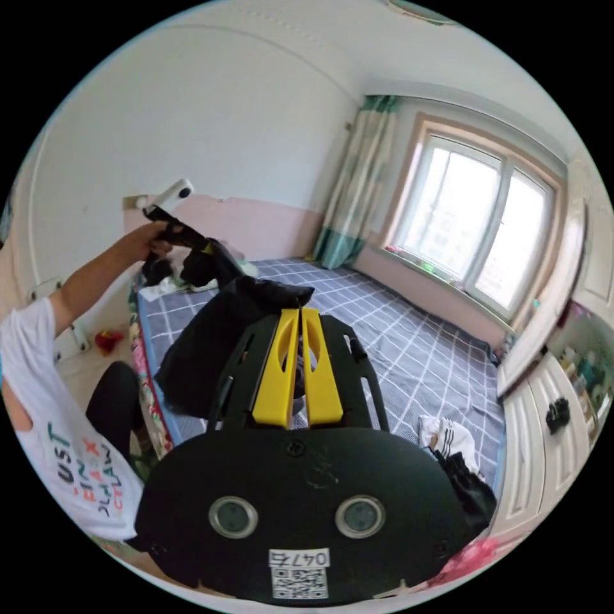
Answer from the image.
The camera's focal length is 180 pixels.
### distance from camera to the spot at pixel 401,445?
4.3 cm, roughly.

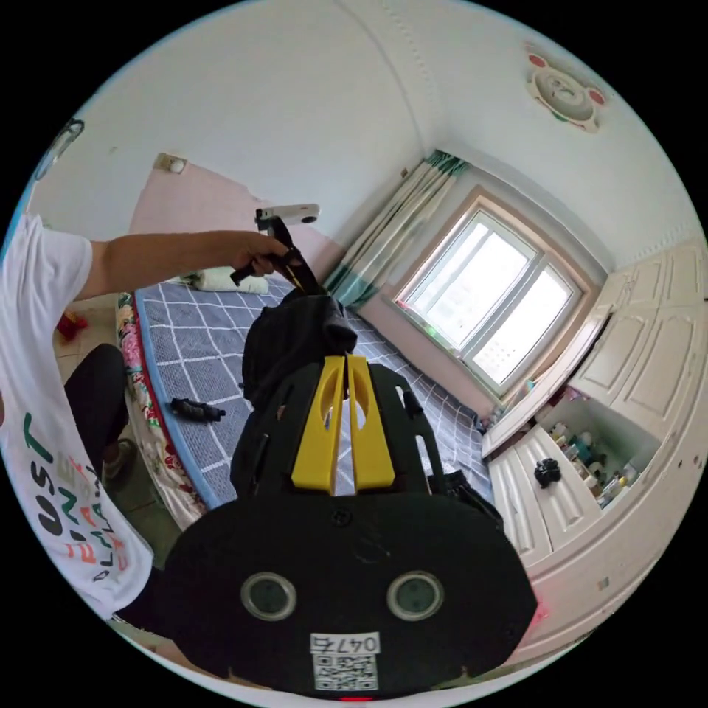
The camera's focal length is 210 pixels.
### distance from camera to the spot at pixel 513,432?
120.7 cm, roughly.

